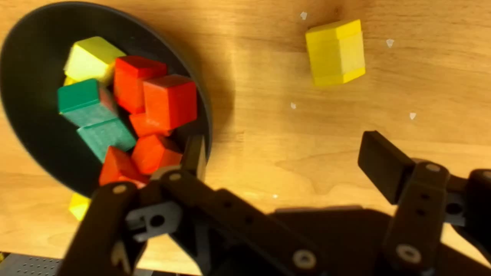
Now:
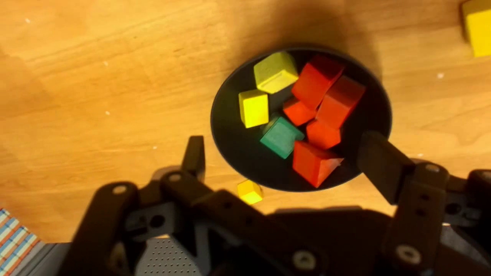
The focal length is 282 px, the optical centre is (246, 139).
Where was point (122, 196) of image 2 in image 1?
on the gripper
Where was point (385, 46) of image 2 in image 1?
[237, 57]
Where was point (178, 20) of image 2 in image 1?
out of view
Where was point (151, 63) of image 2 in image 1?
out of view
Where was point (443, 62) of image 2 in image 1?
[295, 90]
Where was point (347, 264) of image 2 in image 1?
on the gripper
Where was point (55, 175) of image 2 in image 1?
out of view
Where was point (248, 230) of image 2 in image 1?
on the gripper
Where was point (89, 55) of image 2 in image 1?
out of view
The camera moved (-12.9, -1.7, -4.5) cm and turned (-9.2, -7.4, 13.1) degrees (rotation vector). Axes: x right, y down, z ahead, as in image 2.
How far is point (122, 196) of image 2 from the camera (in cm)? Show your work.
Match in image 1: it moves with the camera, so can't triangulate
Depth by eye ≈ 9.6 cm
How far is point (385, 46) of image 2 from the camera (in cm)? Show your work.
Match in image 1: (237, 57)
Lens distortion: small
With the camera's turn undone = (237, 57) rotated by (9.2, 7.4, -13.1) degrees = (249, 6)
Shift in x = 249 - 385 = -136 px
Pixels from centre = 249 - 246 = 3 px
Depth = (focal length · move right - pixels from centre · move ahead) / shift = (282 · (-12.9) - 3 · (-4.5)) / (-136) = (-3637.8 - (-13.5)) / (-136) = -3624.3 / (-136) = 26.6 cm
